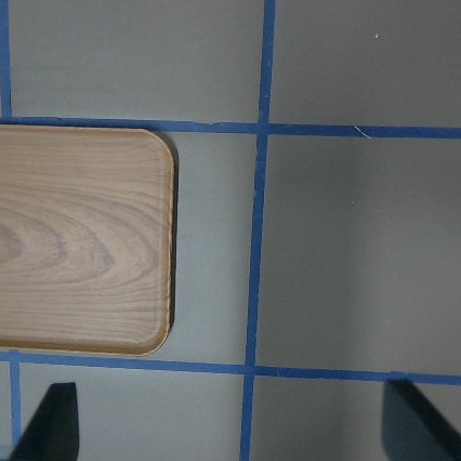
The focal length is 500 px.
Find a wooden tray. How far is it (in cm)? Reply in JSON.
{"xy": [15, 236], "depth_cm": 49.2}
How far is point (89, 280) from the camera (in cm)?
49.5
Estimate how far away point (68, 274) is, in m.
0.495
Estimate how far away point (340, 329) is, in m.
0.489
